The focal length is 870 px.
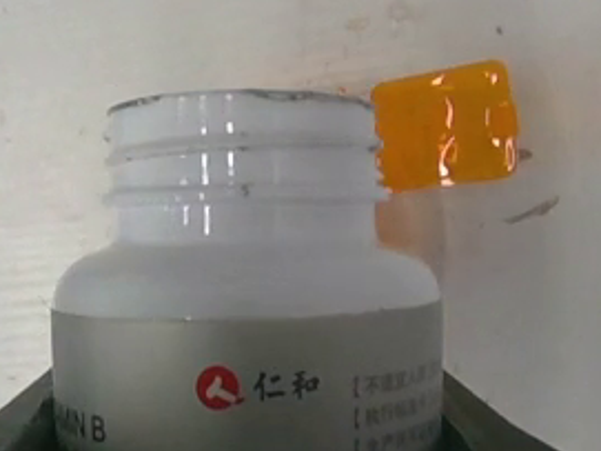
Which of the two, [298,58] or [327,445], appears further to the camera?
[298,58]

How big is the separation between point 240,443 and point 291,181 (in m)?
0.030

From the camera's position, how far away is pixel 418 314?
0.340 feet

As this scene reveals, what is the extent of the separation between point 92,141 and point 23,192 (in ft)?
0.087

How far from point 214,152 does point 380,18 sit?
165mm

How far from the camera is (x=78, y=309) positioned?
99mm

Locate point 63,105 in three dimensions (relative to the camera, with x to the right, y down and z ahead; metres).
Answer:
(-0.072, -0.036, 0.259)

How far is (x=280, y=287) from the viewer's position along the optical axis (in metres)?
0.094

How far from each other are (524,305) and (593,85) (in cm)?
6.5

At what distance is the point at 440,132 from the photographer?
0.217 metres

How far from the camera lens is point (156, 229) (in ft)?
0.329

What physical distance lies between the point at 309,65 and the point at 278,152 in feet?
0.522

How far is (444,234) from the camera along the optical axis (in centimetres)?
25.1

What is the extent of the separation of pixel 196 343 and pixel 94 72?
184 mm

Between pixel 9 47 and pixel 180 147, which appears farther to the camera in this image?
pixel 9 47

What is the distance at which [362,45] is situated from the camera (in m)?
0.252

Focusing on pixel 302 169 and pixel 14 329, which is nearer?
pixel 302 169

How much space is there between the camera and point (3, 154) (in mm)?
261

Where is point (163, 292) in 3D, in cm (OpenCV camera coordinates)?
(-1.5, 0.7, 9.4)

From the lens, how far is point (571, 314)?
24.9cm

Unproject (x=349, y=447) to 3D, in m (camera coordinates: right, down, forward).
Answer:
(0.005, 0.024, 0.094)
